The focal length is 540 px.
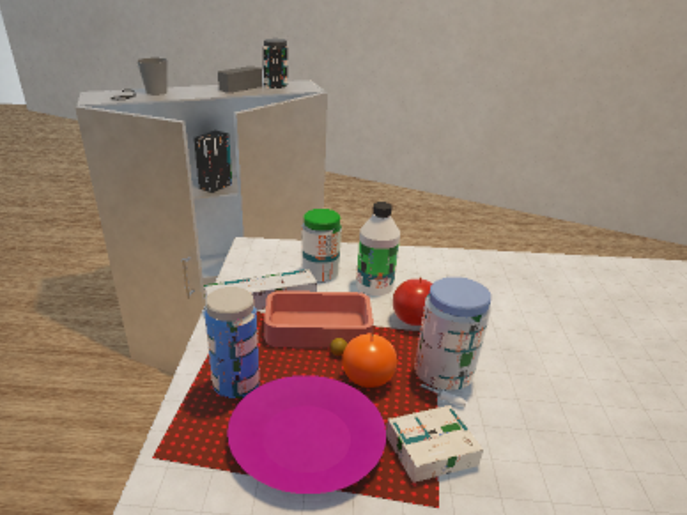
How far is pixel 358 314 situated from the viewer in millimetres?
864

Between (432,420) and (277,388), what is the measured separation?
0.200 m

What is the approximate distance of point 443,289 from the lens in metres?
0.690

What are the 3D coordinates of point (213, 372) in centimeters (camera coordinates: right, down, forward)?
(-16.8, 14.9, 66.6)

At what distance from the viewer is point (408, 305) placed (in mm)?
812

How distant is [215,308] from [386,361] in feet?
0.754

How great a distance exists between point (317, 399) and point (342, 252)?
0.423 meters

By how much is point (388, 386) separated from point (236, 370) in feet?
0.688

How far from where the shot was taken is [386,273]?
2.973 ft

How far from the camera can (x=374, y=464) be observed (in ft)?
1.893

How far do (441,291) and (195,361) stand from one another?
355 millimetres

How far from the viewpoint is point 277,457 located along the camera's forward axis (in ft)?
1.951

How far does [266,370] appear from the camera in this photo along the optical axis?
2.405ft

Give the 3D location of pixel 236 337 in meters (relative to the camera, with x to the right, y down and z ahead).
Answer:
(-0.129, 0.097, 0.627)

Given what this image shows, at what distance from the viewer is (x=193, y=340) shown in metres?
0.784

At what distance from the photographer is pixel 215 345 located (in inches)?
25.06

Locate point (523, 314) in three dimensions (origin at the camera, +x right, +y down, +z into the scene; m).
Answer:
(0.289, 0.097, 0.897)
